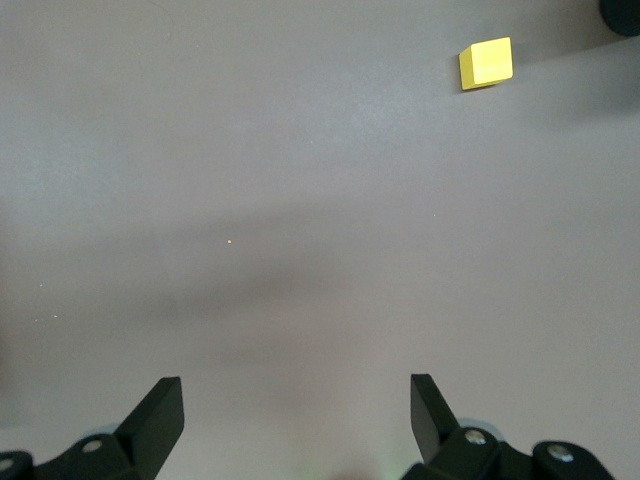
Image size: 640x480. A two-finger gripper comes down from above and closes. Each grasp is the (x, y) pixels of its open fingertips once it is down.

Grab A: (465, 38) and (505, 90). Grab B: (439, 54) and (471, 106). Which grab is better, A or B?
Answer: A

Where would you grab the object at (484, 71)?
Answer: [[451, 71], [514, 56]]

